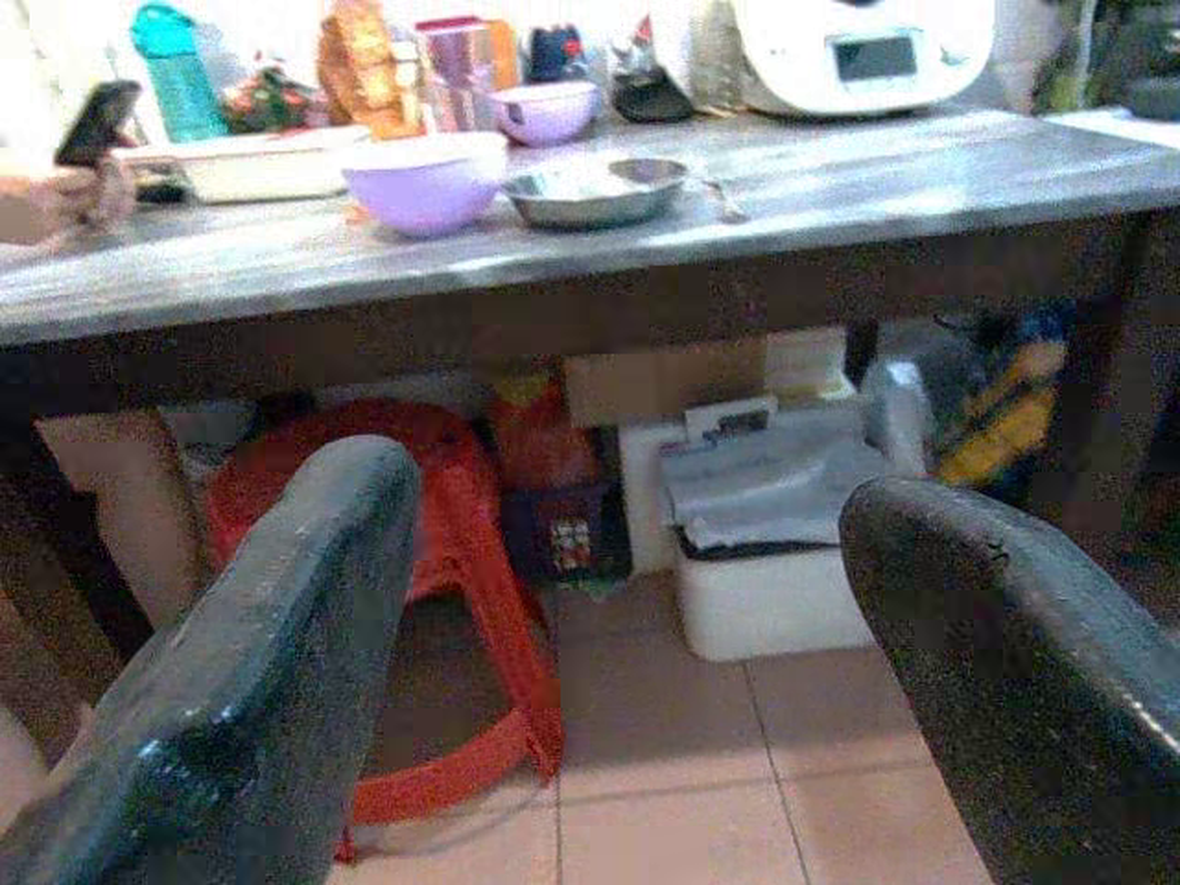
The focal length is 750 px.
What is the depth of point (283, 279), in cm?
56.7
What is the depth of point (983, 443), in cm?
103.2
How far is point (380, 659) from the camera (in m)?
0.086
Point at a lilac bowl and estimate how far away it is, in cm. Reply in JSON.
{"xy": [428, 185], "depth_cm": 57.8}
